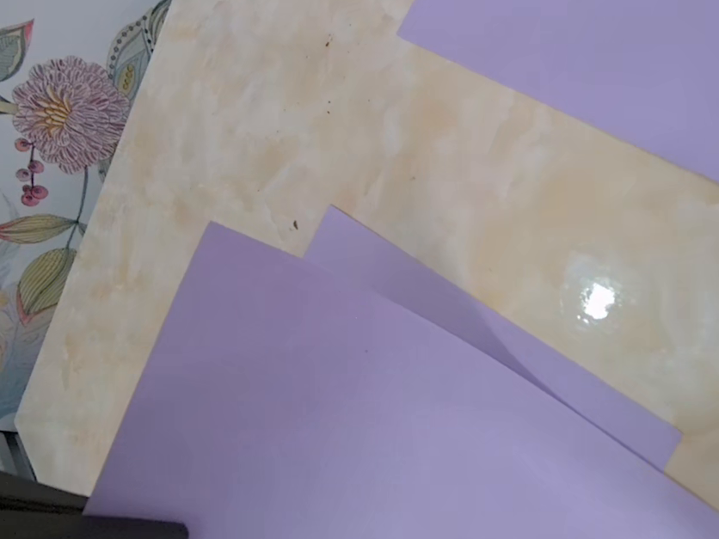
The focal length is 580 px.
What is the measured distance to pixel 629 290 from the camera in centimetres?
17.2

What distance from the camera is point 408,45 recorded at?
0.961 ft

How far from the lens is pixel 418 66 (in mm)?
281

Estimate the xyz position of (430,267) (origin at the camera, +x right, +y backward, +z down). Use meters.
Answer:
(0.031, -0.240, 0.000)

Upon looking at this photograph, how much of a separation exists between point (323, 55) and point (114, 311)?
0.797 ft

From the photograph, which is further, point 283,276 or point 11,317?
point 11,317

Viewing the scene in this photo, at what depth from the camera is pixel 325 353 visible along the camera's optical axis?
18.7 centimetres

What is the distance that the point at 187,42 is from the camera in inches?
19.62

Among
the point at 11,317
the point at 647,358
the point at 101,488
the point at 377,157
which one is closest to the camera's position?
the point at 647,358

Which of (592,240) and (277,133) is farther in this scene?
(277,133)

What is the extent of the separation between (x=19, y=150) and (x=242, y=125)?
261 mm

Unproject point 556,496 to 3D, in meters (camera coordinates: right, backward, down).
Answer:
(0.062, -0.168, 0.066)

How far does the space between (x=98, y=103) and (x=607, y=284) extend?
1.712 ft

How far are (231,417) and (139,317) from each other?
267 mm

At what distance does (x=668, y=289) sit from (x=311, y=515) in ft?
0.43

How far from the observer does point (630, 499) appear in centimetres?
15.2

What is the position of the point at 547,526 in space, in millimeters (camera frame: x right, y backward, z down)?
(59, -168, 75)

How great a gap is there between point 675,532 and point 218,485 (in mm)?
138

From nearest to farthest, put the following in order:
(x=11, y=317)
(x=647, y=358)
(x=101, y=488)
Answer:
(x=647, y=358) < (x=101, y=488) < (x=11, y=317)

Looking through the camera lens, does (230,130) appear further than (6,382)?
No

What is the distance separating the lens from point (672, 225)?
0.547 ft

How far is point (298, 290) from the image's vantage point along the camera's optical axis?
0.612 feet

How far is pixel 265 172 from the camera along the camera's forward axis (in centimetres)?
36.1
